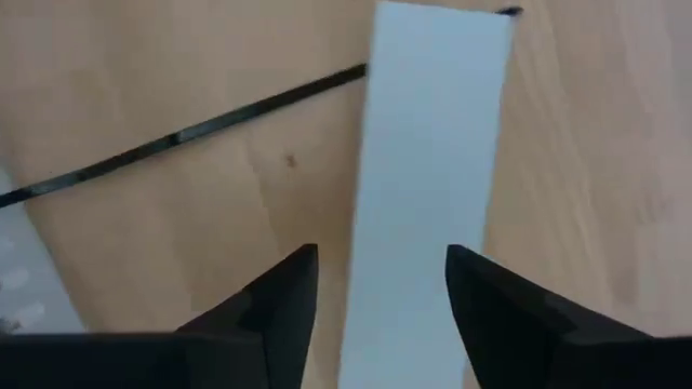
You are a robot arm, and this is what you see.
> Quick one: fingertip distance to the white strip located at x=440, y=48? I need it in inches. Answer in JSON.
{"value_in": 3.3}
